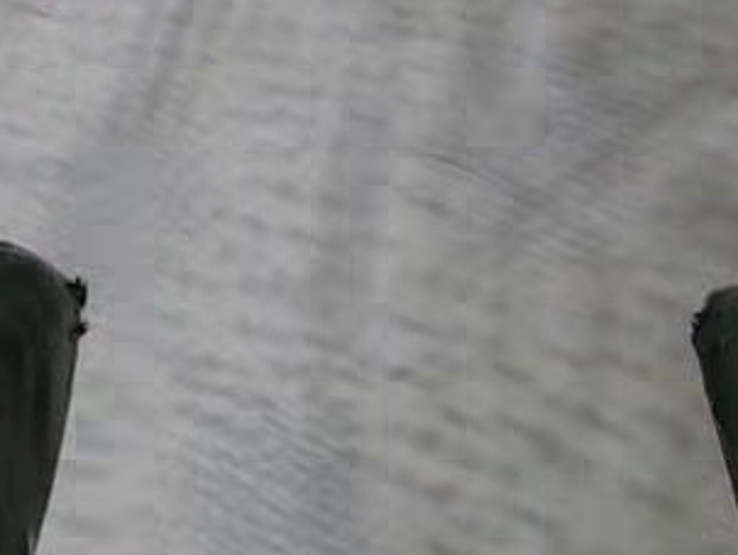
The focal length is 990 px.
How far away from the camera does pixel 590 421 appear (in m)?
0.30

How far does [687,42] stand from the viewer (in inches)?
15.16

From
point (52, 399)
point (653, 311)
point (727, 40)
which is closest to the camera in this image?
point (52, 399)

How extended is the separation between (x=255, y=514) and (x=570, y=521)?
0.286 feet

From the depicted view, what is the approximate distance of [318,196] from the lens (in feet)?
1.13

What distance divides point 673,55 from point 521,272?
11.8 cm

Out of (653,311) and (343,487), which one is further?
(653,311)

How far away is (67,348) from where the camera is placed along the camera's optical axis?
0.323 ft

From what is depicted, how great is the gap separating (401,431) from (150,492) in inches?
2.94

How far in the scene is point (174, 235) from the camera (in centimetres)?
33.6

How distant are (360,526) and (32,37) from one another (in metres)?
0.24

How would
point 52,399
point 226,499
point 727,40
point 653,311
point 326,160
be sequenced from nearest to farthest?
point 52,399, point 226,499, point 653,311, point 326,160, point 727,40

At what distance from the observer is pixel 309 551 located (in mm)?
276

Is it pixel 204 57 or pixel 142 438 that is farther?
pixel 204 57

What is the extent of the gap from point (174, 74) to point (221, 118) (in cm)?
3.0

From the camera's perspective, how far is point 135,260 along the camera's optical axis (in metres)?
0.33

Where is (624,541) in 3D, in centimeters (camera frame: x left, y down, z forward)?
(-6.9, 7.2, 27.8)

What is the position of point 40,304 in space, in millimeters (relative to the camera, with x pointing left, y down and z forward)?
(30, 3, 90)

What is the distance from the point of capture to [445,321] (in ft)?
1.04

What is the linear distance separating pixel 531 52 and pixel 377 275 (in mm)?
117

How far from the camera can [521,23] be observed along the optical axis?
1.287 feet

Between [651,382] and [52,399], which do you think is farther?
[651,382]

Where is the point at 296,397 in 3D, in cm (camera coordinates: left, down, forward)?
(2.2, 3.6, 30.2)
